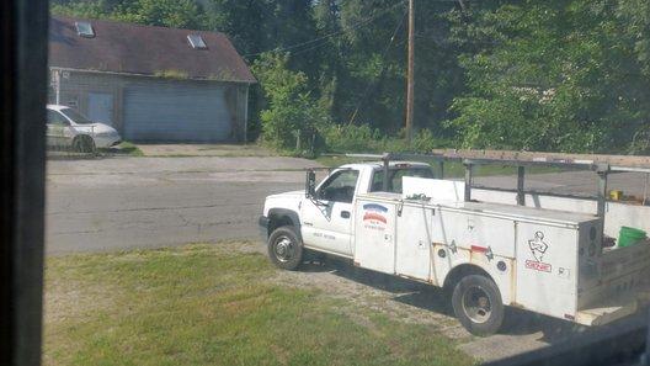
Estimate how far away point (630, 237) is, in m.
7.207
